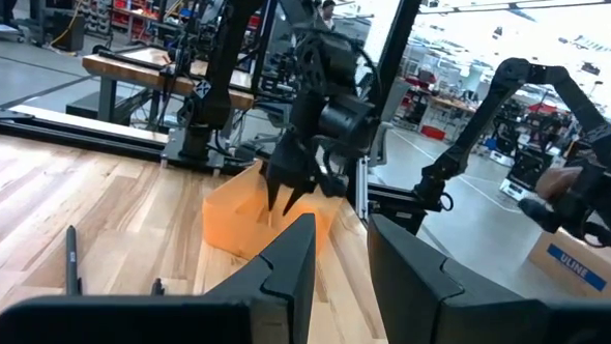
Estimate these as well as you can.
Query: How do pixel [235, 12] and the orange bin at [236, 217] compare, which is closer to the camera?
Result: the orange bin at [236, 217]
Query: Distance of pixel [351, 274] from the lens, in millimeters?
Result: 521 mm
Query: How far is pixel [589, 280] from where the picture was taken, in millimeters?
Result: 2386 mm
Query: depth from camera for pixel [55, 94]
Report lengths in millimeters.
Result: 3336 mm
Query: Estimate depth: pixel [302, 75]. Report lengths in millimeters.
Result: 510 mm
Query: depth from camera for pixel [50, 339]
Report lengths in millimeters.
Result: 36 mm
Query: Distance of pixel [310, 120] from the lens, in millimeters?
Result: 513 mm
